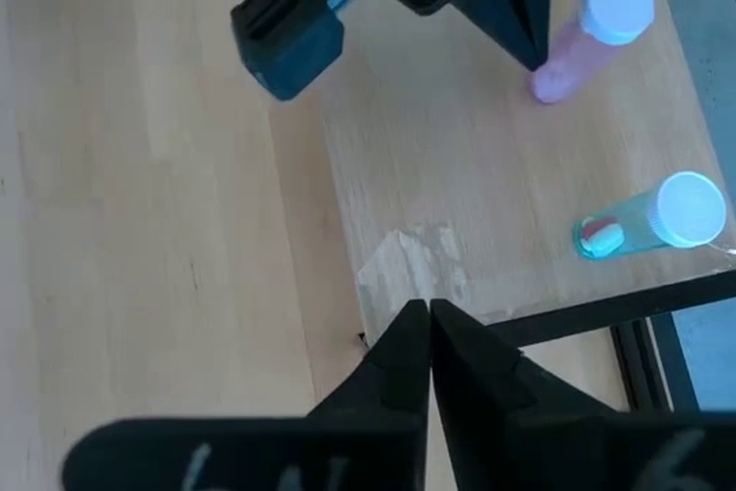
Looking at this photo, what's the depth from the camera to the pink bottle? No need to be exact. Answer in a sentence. The pink bottle appears at a camera distance of 17 centimetres.
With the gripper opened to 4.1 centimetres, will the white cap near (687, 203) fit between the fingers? yes
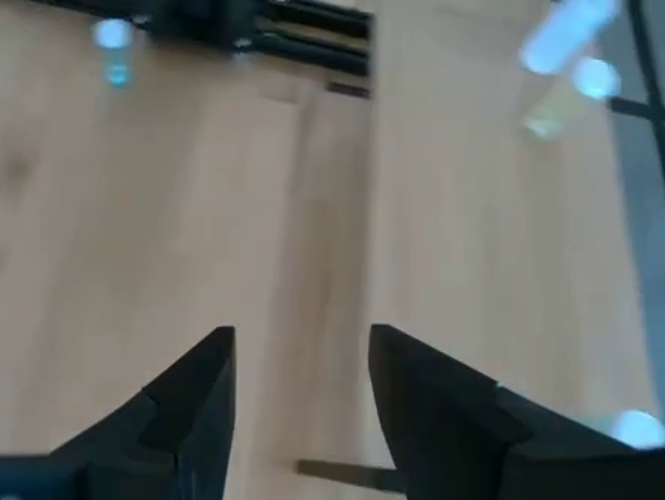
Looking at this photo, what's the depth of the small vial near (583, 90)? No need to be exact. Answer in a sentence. The small vial near (583, 90) appears at a camera distance of 31 centimetres.
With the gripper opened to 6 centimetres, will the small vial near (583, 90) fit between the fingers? yes
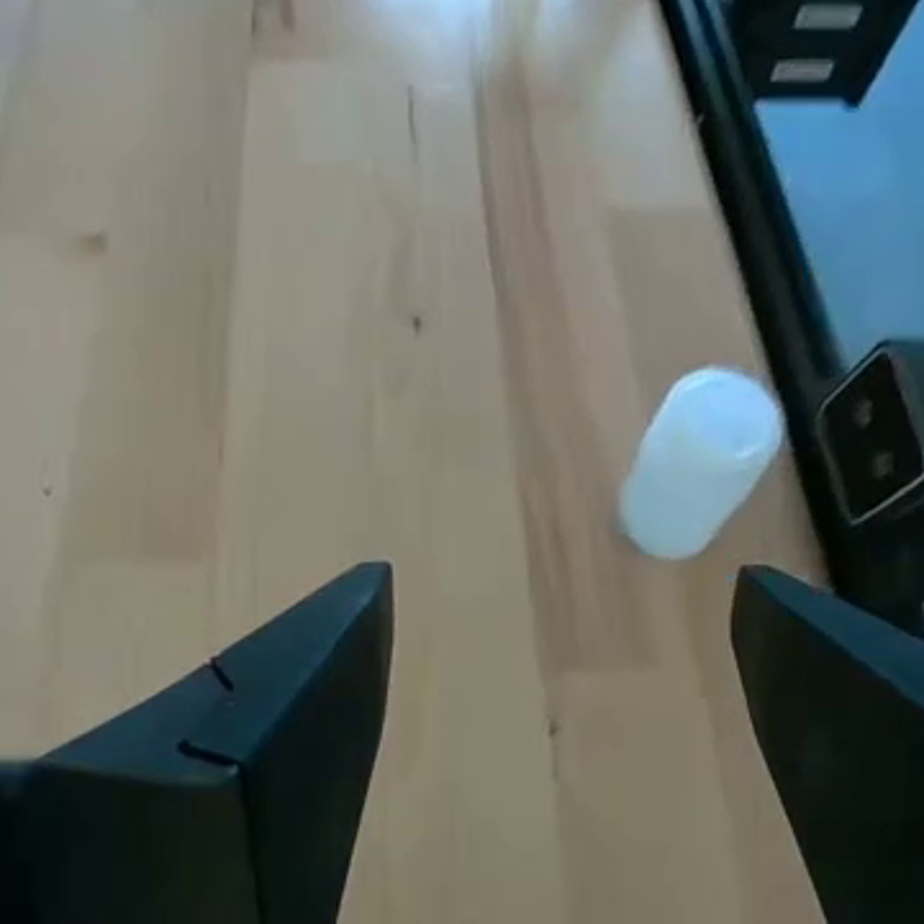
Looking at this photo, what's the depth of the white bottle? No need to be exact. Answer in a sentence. The white bottle appears at a camera distance of 21 centimetres.
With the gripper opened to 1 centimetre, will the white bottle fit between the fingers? no
